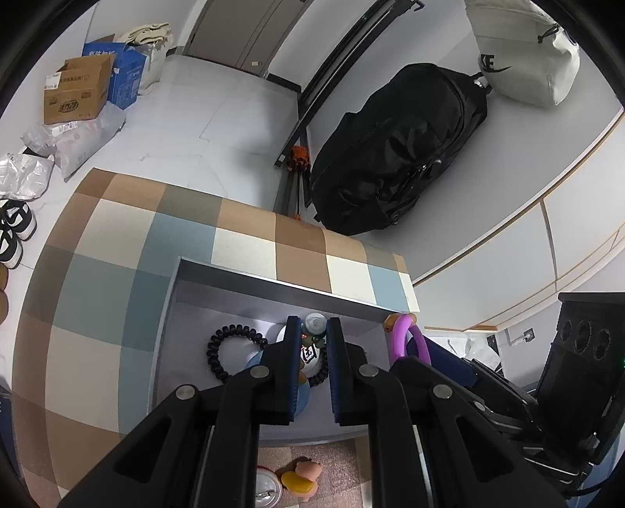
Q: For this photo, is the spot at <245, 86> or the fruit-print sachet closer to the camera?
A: Not in frame
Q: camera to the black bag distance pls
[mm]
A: Roughly 380 millimeters
